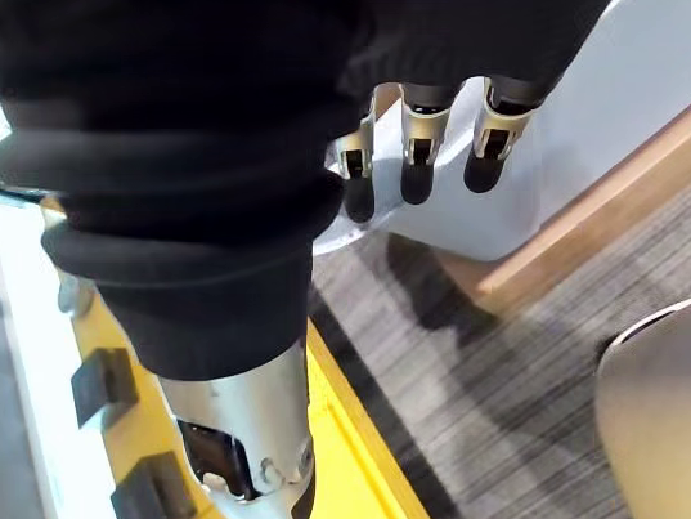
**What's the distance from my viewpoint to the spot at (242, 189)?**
53 millimeters

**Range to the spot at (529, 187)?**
336 millimeters

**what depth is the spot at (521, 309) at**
583 millimeters

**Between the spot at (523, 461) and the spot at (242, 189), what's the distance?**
628 millimeters

